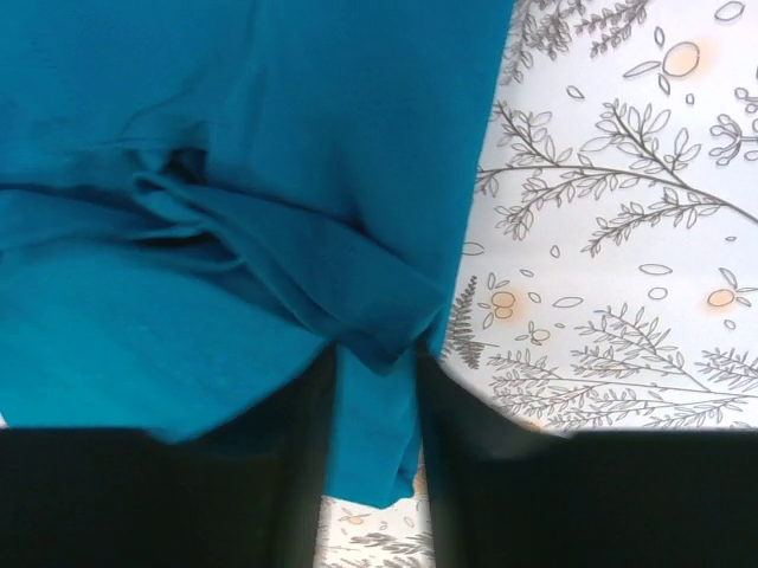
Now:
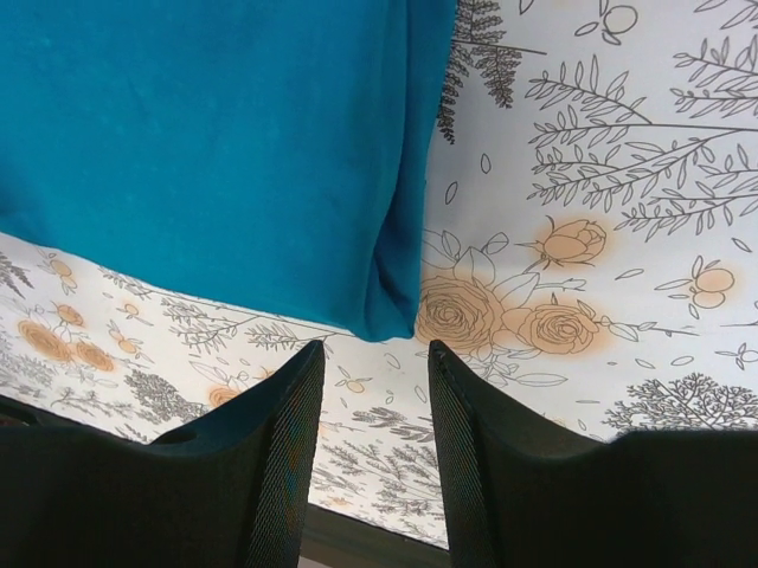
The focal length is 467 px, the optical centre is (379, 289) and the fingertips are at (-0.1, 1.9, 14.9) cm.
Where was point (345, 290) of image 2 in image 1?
[383, 490]
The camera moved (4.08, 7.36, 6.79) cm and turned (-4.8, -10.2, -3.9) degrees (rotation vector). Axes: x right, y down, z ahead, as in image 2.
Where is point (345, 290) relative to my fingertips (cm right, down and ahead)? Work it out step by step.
In image 1: (383, 490)
Lens distortion: small
Without the rotation = (383, 490) rotated by (4.8, 10.2, 3.9) degrees = (453, 450)
Parallax in y = 450 - 290 = 160 px
Pixels from centre = 450 - 289 = 161 px
Depth = (focal length × move down - pixels from centre × move ahead) / parallax = (467 × 7.36 - 161 × 6.79) / 160 = (3437.12 - 1093.19) / 160 = 2343.93 / 160 = 14.6 cm
Right of the camera = (x - centre x) × depth / focal length = (345 - 379) × 14.6 / 467 = -1.1 cm
Down from the camera = (y - centre y) × depth / focal length = (290 - 289) × 14.6 / 467 = 0.0 cm
From the fingertips = (right, down, depth) - fingertips = (-1.1, 0.0, 14.6) - (-0.1, 1.9, 14.9) = (-1.0, -1.9, -0.3) cm
If I closed now, would that point be between the fingertips? maybe
